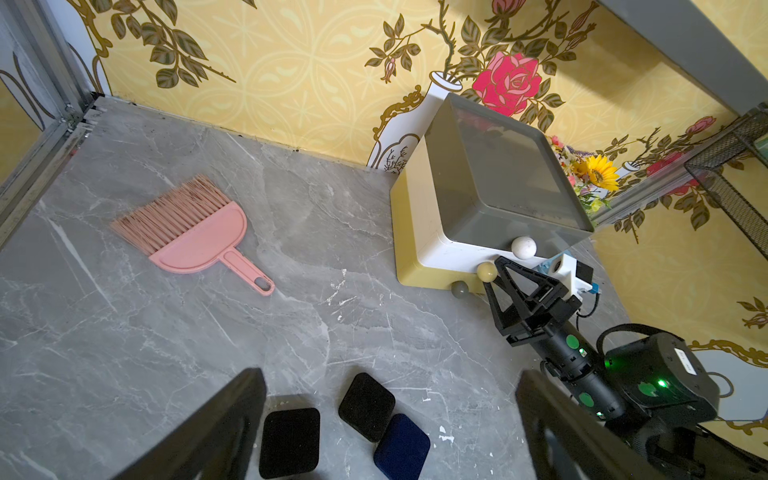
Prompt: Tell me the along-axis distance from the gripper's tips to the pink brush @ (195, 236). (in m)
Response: 0.253m

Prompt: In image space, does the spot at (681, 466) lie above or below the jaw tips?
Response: below

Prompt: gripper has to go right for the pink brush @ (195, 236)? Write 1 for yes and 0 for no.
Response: 0

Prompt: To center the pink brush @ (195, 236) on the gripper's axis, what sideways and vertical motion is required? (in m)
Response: left 0.253m / down 0.076m

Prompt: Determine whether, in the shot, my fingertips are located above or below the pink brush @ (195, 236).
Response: below

